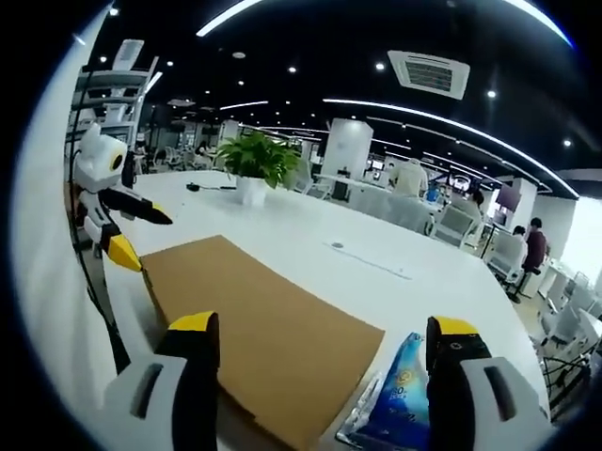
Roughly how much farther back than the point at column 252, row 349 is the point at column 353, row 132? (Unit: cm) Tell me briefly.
Close to 494.0 centimetres.

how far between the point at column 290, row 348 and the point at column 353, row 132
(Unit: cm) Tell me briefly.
They're about 577.9 centimetres apart.

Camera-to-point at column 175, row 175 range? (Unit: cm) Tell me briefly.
126.8 centimetres.

